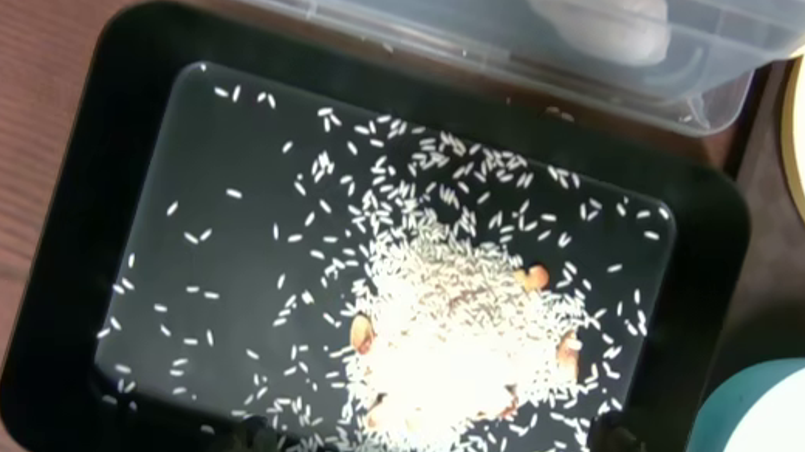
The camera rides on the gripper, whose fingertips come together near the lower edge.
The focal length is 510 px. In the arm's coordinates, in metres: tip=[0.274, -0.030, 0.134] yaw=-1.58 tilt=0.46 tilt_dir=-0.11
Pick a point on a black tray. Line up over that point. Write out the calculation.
Black tray: at (85, 184)
Spot straight below the gripper: (411, 336)
Gap right in the picture: about -0.135 m
Gap up in the picture: about 0.064 m
Picture right, in the arm's axes = (cos(yaw), sin(yaw)) = (cos(-1.58), sin(-1.58)) = (-0.009, -1.000)
Picture up, in the arm's axes = (-sin(yaw), cos(yaw)) = (1.000, -0.009)
Move = gap right * picture right + gap up * picture up = -0.135 * (-0.009, -1.000) + 0.064 * (1.000, -0.009) = (0.065, 0.134) m
New position = tip + move = (0.274, -0.030) + (0.065, 0.134) = (0.339, 0.104) m
Distance to move = sqrt(0.065^2 + 0.134^2) = 0.149 m
Lined up to begin with (within 0.02 m)? 0.149 >= 0.02, so no
